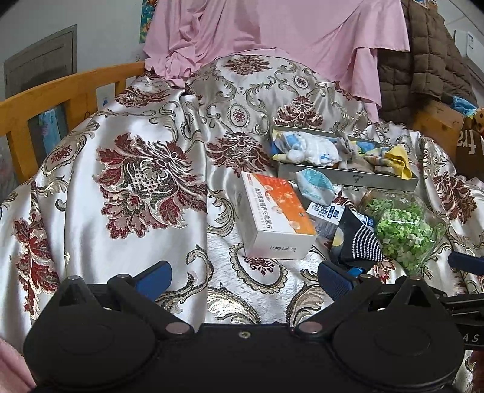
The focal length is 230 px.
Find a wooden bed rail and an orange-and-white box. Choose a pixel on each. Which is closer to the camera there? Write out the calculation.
Wooden bed rail: at (74, 90), depth ≈ 35.6 cm
Orange-and-white box: at (278, 229), depth ≈ 24.5 cm
Compare the depths: 24.5 < 35.6
Closer: orange-and-white box
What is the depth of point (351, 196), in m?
0.40
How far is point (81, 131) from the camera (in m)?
0.30
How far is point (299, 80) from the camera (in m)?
0.68
